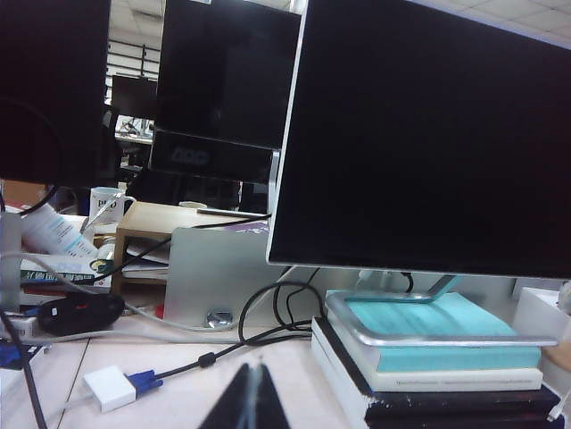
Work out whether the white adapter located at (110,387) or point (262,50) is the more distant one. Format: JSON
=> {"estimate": "point (262,50)"}
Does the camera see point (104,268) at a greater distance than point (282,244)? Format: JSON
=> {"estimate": true}
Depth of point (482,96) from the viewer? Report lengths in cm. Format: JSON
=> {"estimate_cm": 51}
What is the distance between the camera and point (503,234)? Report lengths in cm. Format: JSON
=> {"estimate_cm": 57}
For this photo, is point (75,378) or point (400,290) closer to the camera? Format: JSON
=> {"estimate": "point (75,378)"}
